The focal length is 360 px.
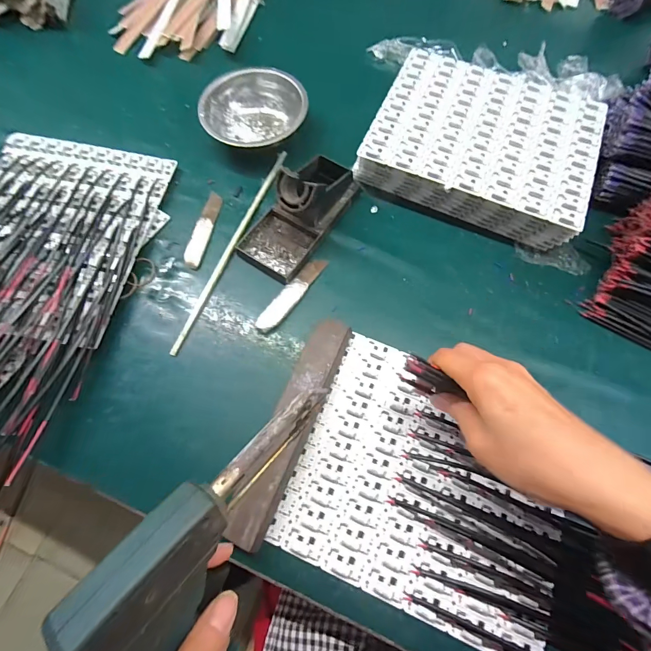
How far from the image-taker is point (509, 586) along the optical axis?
0.280 m

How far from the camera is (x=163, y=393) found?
33.3cm

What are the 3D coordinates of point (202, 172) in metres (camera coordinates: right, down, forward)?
(-0.152, -0.189, 0.439)

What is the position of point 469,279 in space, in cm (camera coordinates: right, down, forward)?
(15.6, -5.0, 38.6)

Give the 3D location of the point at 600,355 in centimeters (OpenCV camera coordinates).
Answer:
(27.7, 3.0, 35.8)

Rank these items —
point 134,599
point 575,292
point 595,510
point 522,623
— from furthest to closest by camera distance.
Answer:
point 575,292 → point 522,623 → point 595,510 → point 134,599

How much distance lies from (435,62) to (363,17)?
0.813ft

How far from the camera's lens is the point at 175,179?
0.431 m

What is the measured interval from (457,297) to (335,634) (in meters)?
0.357

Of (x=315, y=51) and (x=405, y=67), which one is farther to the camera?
(x=315, y=51)

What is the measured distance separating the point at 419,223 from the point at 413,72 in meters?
0.189

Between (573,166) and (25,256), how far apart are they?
57.4 centimetres

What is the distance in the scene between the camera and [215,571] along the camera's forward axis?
0.689 ft

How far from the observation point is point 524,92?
422 mm

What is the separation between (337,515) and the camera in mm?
299

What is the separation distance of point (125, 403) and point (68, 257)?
0.531ft

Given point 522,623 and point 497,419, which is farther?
point 522,623

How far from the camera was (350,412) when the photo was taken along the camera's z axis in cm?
32.7

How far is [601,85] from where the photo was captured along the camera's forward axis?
0.428m

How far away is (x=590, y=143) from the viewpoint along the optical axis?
0.396m

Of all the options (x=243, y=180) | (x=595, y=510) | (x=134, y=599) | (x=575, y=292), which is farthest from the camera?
(x=243, y=180)

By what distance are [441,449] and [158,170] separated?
1.423ft

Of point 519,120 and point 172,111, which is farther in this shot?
point 172,111
